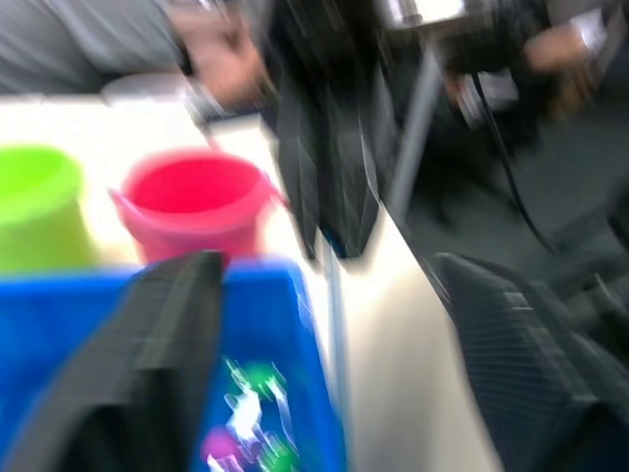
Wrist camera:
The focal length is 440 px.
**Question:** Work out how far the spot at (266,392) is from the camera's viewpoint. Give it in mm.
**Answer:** Approximately 270 millimeters.

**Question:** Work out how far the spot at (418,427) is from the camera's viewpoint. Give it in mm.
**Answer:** Approximately 275 millimeters.

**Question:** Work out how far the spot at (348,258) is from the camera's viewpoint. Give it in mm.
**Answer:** Approximately 116 millimeters.

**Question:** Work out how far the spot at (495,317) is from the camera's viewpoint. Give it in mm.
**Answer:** Approximately 72 millimeters.

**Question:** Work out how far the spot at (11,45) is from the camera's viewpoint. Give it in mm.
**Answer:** Approximately 817 millimeters.

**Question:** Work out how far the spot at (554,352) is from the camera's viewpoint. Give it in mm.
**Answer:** Approximately 60 millimeters.

